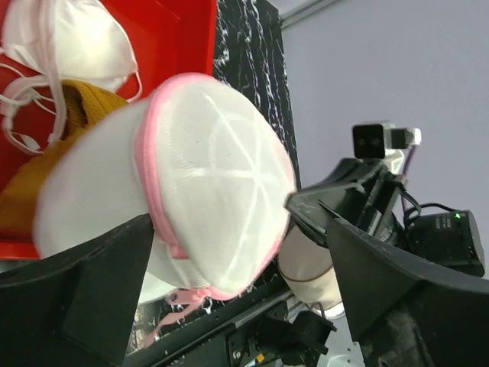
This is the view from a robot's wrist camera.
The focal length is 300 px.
Compared with the jaws, the mustard-yellow cloth at (89, 102) is off to the left.
Counting only the direction the gripper points, the mustard-yellow cloth at (89, 102) is ahead of the jaw tips by 174 mm.
